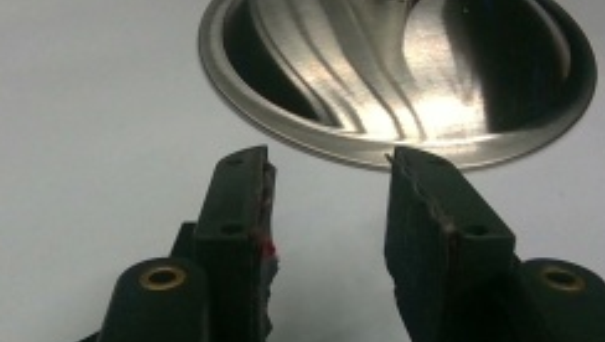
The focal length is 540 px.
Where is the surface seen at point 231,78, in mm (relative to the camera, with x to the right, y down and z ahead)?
(-24, -32, 182)

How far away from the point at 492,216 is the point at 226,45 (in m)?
0.138

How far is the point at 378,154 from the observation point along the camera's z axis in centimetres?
16.1

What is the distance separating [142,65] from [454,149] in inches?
4.41

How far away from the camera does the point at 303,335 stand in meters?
0.123

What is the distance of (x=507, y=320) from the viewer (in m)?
0.072

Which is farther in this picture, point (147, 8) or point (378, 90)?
point (147, 8)

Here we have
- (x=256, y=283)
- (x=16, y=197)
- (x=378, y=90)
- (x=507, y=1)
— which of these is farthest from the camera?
(x=507, y=1)

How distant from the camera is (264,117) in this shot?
0.170m

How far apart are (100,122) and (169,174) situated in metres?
0.034

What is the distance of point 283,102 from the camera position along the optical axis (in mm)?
173

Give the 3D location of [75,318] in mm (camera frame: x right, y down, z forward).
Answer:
(-53, 35, 123)

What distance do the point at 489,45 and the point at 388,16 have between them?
0.039 metres

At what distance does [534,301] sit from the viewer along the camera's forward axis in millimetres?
67

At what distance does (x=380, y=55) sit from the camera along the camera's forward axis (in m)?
0.189

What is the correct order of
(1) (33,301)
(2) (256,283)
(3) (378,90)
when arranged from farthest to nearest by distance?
(3) (378,90)
(1) (33,301)
(2) (256,283)

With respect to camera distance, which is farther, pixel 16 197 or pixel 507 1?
pixel 507 1

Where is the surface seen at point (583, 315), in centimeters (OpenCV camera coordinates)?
(3.3, 1.7, 6.4)

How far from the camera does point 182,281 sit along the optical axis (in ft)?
0.216

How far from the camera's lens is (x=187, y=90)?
183mm

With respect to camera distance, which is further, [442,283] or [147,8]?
[147,8]

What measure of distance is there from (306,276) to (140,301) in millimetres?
76

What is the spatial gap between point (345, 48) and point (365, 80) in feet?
0.061
